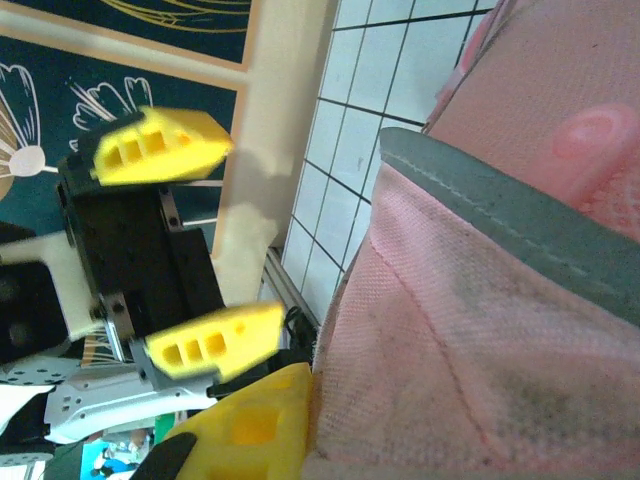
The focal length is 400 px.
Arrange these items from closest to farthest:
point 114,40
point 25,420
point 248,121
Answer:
1. point 25,420
2. point 114,40
3. point 248,121

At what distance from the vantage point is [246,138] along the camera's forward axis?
0.699m

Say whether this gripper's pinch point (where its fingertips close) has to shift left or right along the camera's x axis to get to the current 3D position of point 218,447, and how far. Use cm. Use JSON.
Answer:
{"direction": "left", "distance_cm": 1.8}

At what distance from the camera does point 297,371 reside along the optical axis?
88mm

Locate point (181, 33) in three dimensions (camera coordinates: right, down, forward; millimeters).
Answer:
(-212, -322, 599)

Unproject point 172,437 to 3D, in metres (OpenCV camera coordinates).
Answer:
(-0.024, 0.032, 0.065)

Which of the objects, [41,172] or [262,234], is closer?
[41,172]

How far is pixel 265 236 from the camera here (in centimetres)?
79.2

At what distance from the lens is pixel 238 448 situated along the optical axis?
0.061 metres

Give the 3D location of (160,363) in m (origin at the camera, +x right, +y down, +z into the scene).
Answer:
(-0.072, 0.054, 0.177)

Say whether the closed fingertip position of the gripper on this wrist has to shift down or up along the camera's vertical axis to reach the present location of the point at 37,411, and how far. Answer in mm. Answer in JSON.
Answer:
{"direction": "down", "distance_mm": 153}

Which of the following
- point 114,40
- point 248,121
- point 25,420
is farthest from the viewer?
point 248,121

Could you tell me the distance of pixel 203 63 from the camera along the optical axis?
0.627 meters

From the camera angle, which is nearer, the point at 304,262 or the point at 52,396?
the point at 52,396

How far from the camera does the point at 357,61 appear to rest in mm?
522

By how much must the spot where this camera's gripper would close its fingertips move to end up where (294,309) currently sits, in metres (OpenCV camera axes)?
(-0.041, 0.067, 0.524)

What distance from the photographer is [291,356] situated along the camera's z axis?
1.717ft

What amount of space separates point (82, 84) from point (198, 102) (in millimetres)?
167

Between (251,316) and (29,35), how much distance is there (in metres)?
0.609

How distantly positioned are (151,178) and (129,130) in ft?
0.079

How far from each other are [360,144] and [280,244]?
360 millimetres

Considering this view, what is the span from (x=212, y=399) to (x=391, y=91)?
16.20 inches

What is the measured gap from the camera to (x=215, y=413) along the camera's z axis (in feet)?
0.235

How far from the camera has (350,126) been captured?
528 mm

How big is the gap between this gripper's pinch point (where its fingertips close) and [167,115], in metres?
0.138

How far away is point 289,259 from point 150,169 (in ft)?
1.719
